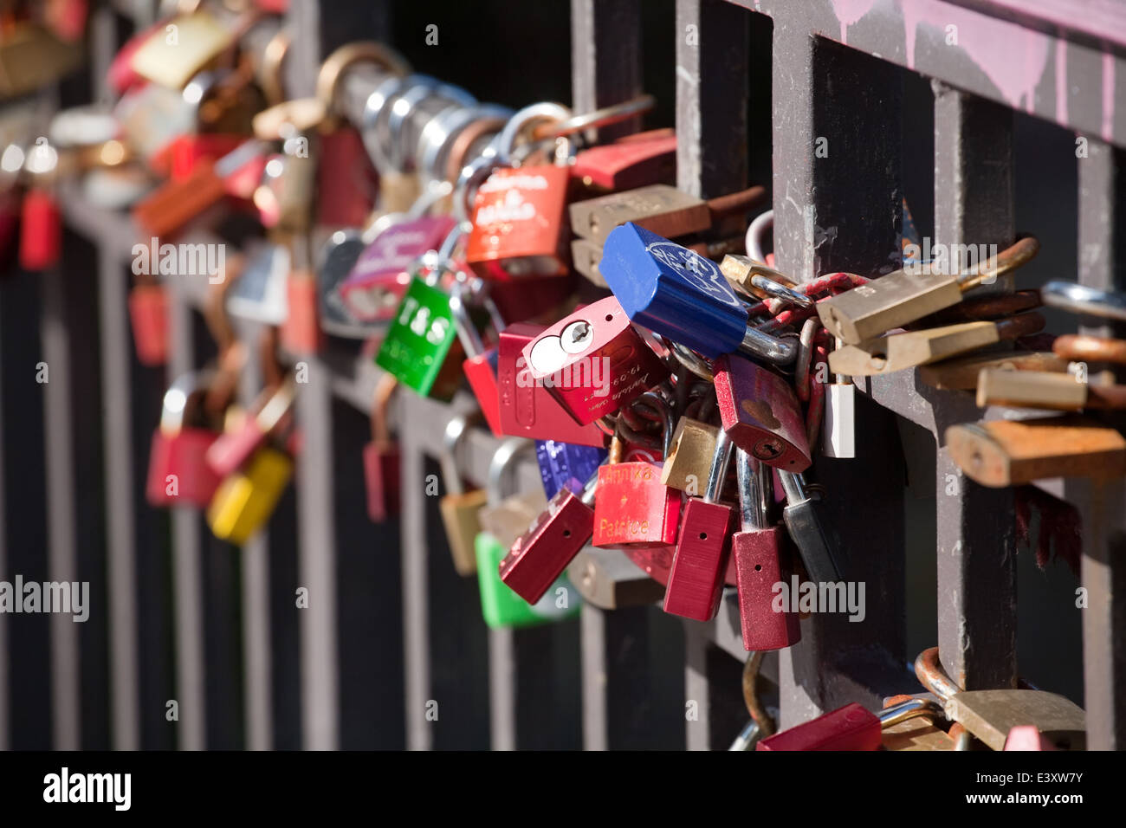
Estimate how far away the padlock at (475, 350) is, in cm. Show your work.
Endpoints: (459, 285), (491, 431)
True size ≈ 6.0 cm
Apparent size = √((491 − 459)² + (431 − 285)²) = 149 px
Focal length ≈ 3290 px
Distance from the camera = focal length × true size ÷ apparent size = 3290 × 6.0 ÷ 149 = 132.5 cm
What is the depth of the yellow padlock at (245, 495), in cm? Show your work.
Endpoints: (277, 448), (221, 540)
True size ≈ 5.9 cm
Apparent size = √((277 − 221)² + (540 − 448)²) = 108 px
Distance from the camera = focal length × true size ÷ apparent size = 3290 × 5.9 ÷ 108 = 179.7 cm
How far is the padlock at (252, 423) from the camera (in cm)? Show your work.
Endpoints: (295, 383), (211, 468)
True size ≈ 6.6 cm
Apparent size = √((295 − 211)² + (468 − 383)²) = 120 px
Distance from the camera = focal length × true size ÷ apparent size = 3290 × 6.6 ÷ 120 = 180.9 cm
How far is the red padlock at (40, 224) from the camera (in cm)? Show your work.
Endpoints: (42, 187), (36, 271)
True size ≈ 7.1 cm
Apparent size = √((42 − 36)² + (271 − 187)²) = 84 px
Distance from the camera = focal length × true size ÷ apparent size = 3290 × 7.1 ÷ 84 = 278.1 cm
